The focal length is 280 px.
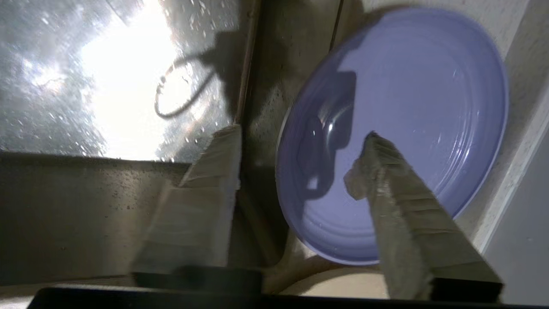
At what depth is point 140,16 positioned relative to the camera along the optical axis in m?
0.33

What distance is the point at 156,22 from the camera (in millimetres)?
337

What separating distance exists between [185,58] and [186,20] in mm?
46

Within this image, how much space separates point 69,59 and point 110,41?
0.171 feet

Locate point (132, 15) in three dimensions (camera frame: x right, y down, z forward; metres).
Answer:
(-0.172, -0.168, 0.328)

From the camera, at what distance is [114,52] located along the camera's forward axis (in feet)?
1.10

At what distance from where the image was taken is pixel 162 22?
0.34m

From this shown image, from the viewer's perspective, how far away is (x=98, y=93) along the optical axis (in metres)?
0.35

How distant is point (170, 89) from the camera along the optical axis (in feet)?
1.21

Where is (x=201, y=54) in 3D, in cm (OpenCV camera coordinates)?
(-9.9, -13.4, 36.4)

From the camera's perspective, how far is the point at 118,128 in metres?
0.36

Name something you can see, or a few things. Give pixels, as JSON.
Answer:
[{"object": "lilac plate", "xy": [411, 107]}]

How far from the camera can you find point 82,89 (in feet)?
1.11
